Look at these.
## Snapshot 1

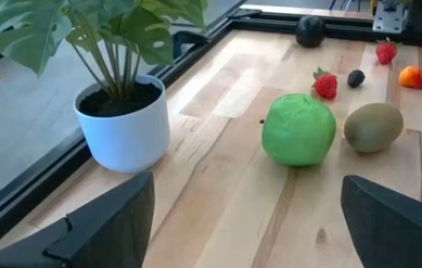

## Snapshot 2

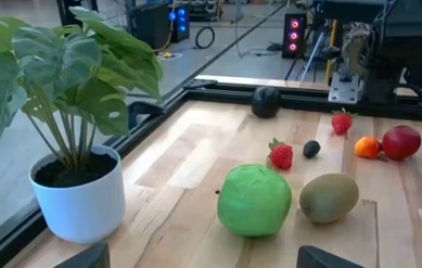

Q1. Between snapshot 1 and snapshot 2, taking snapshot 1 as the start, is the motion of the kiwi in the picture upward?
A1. No.

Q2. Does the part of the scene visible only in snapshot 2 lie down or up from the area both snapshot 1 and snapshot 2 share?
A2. Up.

